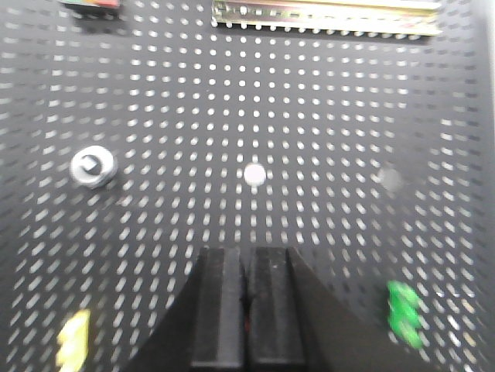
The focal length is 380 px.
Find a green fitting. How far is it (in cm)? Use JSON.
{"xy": [404, 313], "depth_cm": 36.0}
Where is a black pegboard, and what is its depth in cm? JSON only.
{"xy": [309, 116], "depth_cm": 40.8}
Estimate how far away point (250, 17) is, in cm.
41.1
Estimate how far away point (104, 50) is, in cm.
40.2
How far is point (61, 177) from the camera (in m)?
0.375
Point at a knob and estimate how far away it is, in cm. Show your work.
Location: (93, 167)
Endpoints: (76, 183), (109, 150)
Size in the image = √((109 − 76)² + (183 − 150)²) = 47 px
Real size ≈ 4.3 cm
Depth = focal length × real size ÷ size in the image = 380 × 4.3 ÷ 47 = 34.8 cm
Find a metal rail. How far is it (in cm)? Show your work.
Location: (326, 15)
Endpoints: (211, 20), (435, 20)
Size in the image = 435 − 211 = 224 px
Real size ≈ 25.4 cm
Depth = focal length × real size ÷ size in the image = 380 × 25.4 ÷ 224 = 43.1 cm
